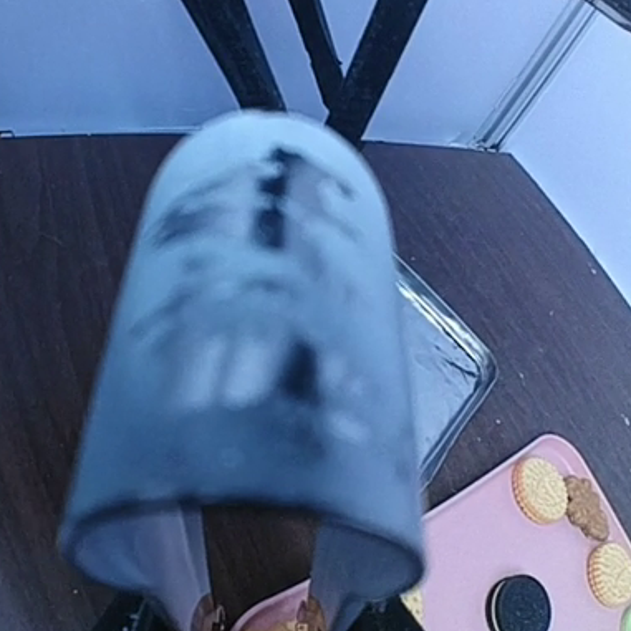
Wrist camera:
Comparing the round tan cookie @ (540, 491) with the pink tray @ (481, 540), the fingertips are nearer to the pink tray.
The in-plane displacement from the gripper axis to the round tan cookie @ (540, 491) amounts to 7.5 inches right and 6.5 inches down.
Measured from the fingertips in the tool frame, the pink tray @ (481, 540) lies 5.4 inches right, 6.7 inches down and 5.8 inches forward.
